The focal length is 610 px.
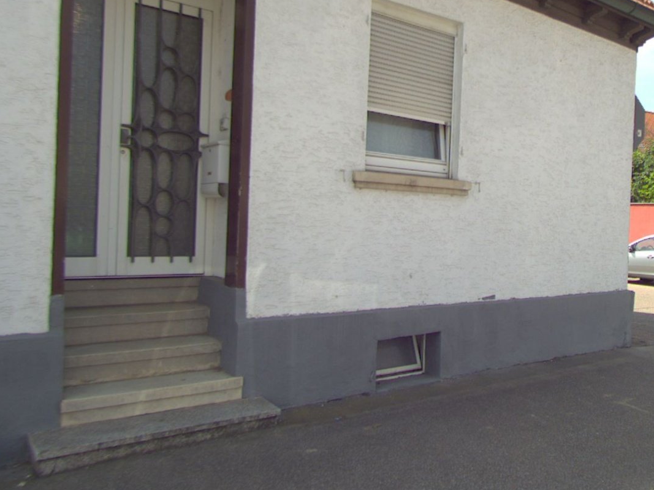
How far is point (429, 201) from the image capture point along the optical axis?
5.24 metres

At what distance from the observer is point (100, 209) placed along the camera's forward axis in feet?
15.1

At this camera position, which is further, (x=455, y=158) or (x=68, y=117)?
(x=455, y=158)

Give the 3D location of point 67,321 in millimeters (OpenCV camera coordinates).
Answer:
(-1674, 479, 4284)

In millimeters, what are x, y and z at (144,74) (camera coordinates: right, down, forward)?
(-1317, -1207, 4654)

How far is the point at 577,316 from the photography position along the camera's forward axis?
626 centimetres

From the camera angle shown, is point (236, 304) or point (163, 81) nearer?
point (236, 304)

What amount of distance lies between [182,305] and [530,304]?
3291mm

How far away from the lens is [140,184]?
15.7 feet

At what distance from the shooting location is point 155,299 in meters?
4.86

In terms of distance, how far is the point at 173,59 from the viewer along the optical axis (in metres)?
4.86

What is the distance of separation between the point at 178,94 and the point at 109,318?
169 centimetres

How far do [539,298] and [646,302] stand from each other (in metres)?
7.02

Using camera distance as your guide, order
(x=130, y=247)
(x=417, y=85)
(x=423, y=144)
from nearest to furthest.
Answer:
(x=130, y=247)
(x=417, y=85)
(x=423, y=144)

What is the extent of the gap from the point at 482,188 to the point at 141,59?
306 cm

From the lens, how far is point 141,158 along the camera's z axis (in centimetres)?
473

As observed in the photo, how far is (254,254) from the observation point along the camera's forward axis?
175 inches

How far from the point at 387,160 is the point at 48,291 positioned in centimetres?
267

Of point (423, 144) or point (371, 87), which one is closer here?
point (371, 87)

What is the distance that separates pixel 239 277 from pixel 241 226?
0.34 meters

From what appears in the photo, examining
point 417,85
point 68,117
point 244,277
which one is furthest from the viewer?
point 417,85

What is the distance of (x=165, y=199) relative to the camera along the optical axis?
15.9 ft

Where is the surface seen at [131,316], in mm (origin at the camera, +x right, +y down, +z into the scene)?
(-1332, 474, 4476)
